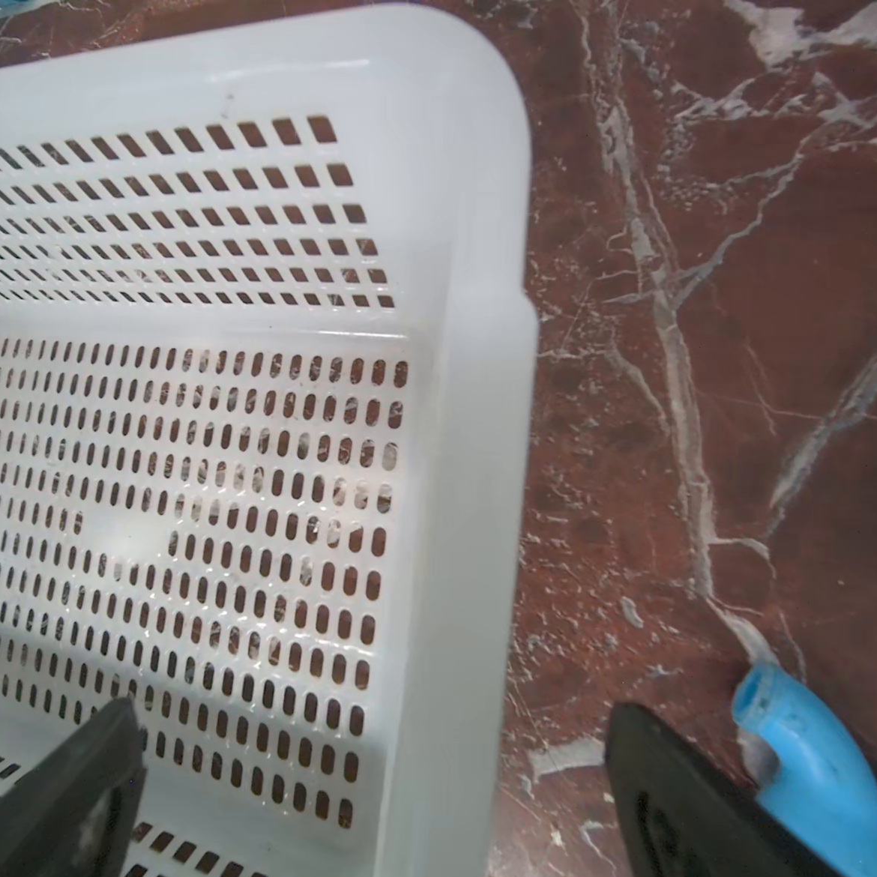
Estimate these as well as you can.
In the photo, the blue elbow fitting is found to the right of the gripper.
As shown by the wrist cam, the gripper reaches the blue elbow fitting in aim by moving down.
